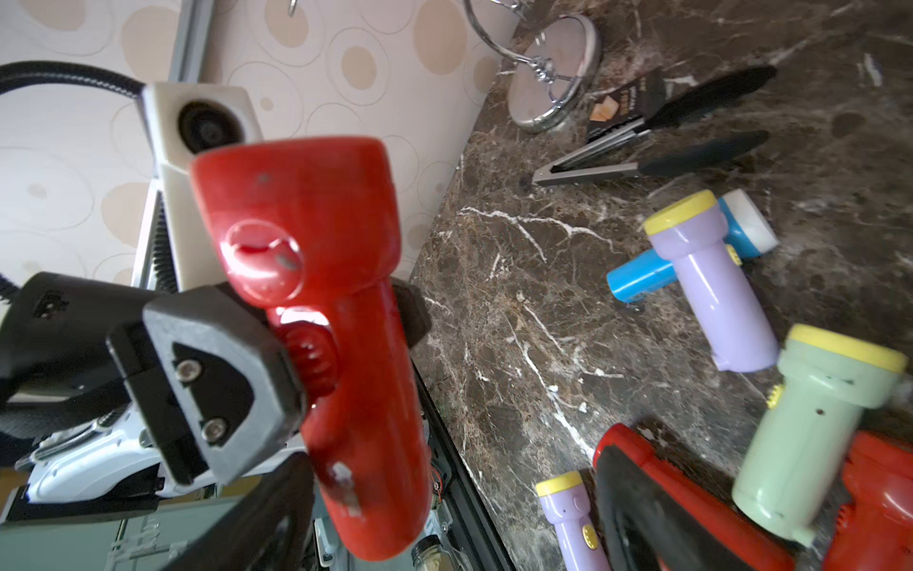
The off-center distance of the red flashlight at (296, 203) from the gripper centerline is 3.5 cm left.
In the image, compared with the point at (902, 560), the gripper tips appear higher.
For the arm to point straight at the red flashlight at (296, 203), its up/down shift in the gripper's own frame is 7.1 cm up.
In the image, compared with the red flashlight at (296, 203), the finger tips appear lower.
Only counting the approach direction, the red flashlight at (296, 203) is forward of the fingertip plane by 0.6 cm.
